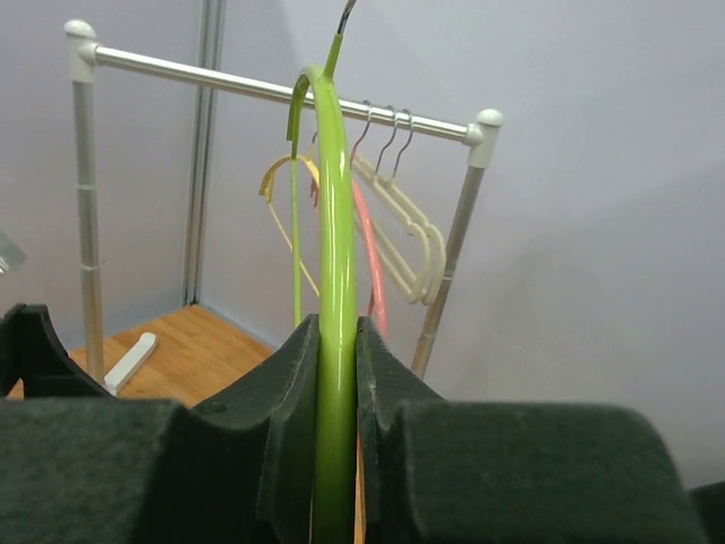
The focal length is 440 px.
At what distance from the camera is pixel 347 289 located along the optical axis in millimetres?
129

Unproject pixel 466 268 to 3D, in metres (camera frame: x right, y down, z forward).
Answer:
(0.177, -0.002, 0.731)

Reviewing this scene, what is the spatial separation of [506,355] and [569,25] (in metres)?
0.491

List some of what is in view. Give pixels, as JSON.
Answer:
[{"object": "lime-green hanger", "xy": [335, 227]}]

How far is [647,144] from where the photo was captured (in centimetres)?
56.5

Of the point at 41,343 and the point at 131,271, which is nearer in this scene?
the point at 41,343

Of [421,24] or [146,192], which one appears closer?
[421,24]

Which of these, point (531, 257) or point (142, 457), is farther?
point (531, 257)

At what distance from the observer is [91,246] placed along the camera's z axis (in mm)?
596

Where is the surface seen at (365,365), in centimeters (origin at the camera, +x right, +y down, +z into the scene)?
(0.1, 2.2, 9.9)

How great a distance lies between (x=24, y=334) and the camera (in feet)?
0.940

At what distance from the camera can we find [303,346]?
0.366 feet

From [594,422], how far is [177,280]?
3.670 ft

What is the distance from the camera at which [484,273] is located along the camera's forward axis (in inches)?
28.22

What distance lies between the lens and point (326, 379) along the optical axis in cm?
11.4

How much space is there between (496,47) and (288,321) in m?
0.649

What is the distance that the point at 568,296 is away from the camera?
656 mm

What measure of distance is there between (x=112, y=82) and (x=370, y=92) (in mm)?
449
